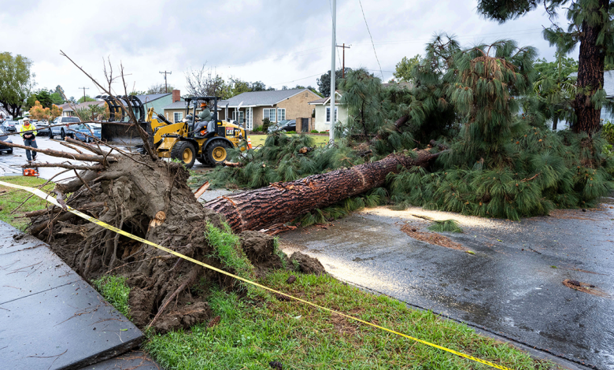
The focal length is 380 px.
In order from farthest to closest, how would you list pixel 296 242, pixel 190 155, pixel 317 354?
pixel 190 155
pixel 296 242
pixel 317 354

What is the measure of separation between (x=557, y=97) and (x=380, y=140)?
423cm

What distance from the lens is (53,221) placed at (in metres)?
3.82

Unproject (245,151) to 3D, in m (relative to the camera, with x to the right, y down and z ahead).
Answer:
(-1.56, -0.84, 9.54)

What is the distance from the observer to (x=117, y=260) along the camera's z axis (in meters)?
3.29

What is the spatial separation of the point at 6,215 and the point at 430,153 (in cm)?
762

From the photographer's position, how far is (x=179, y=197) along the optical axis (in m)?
3.54

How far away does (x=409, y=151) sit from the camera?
7.91m

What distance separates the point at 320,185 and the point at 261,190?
1.22m

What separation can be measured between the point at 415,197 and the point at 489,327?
442cm

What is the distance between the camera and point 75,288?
3016mm

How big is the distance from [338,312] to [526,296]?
1814 millimetres

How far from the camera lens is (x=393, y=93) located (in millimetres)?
9281

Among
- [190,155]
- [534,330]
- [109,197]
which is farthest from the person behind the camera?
[190,155]

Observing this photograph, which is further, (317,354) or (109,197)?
(109,197)

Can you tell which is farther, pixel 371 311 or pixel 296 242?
pixel 296 242

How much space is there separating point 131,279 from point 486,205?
5.53 meters

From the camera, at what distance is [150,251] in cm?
306

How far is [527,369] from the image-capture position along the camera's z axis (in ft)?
7.53

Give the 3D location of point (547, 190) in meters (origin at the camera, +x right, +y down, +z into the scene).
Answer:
(4.38, 0.09, 6.91)

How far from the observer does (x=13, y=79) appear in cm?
5816

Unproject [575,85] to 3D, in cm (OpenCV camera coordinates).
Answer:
(619, -230, 876)

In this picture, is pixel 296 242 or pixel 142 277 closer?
pixel 142 277
